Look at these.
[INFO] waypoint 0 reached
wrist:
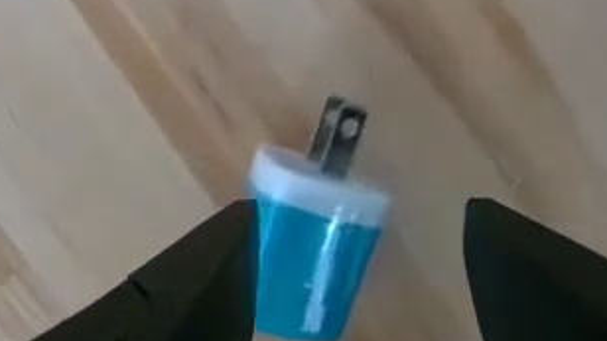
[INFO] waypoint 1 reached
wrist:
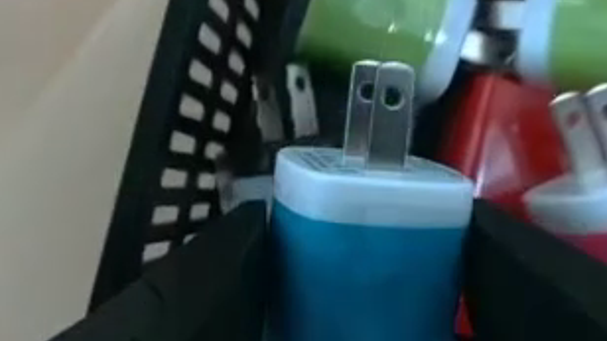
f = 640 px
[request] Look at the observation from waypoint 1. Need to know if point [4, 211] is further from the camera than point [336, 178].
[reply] Yep.
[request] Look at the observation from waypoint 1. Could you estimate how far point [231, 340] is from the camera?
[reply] 7.9 cm or so.
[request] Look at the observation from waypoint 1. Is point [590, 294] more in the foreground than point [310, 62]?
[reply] Yep.
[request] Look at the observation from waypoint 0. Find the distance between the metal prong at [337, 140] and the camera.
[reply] Roughly 15.2 cm.
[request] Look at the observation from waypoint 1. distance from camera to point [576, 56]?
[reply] Point [576, 56] sits about 12.5 cm away.
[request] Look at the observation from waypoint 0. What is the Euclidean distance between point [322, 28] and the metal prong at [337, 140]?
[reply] My estimate is 2.7 cm.
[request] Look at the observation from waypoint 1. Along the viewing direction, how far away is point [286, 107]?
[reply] Roughly 14.4 cm from the viewpoint.
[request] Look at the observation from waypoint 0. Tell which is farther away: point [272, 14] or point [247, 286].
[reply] The farther one is point [272, 14].
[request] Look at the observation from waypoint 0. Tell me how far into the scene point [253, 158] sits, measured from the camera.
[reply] 15.6 cm.
